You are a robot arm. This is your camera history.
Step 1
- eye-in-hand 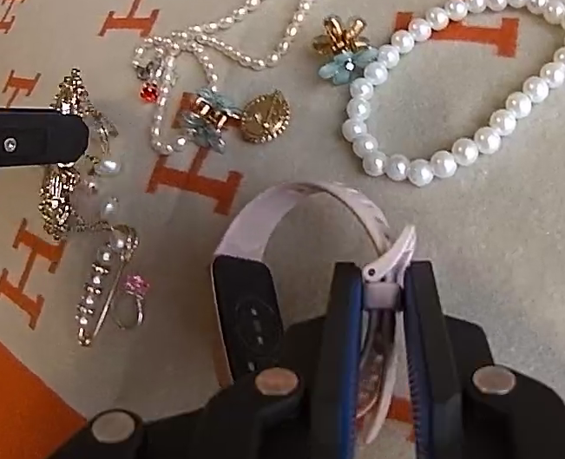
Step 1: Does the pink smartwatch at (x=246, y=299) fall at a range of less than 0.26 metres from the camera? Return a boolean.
True
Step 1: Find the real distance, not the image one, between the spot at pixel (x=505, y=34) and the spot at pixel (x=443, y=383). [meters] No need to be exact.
0.13 metres.
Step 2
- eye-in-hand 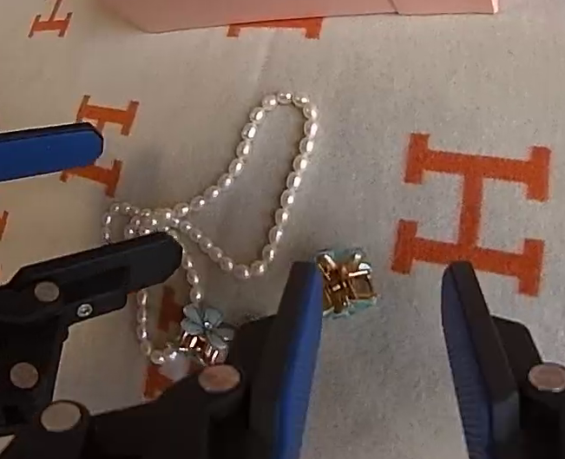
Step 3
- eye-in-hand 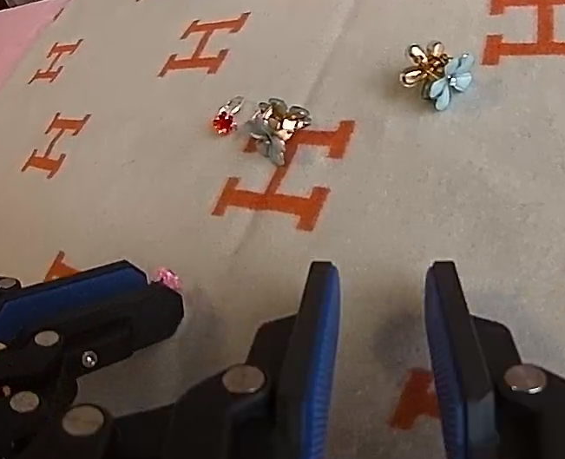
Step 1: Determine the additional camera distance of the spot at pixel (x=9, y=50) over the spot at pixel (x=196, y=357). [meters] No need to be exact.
0.15 metres.
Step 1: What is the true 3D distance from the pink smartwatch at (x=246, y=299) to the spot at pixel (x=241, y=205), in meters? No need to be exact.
0.05 metres.
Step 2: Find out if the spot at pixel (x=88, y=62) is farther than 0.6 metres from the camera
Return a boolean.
False
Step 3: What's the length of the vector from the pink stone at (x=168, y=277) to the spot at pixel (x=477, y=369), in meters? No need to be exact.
0.12 metres.
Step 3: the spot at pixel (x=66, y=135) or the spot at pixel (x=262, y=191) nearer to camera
The spot at pixel (x=262, y=191).
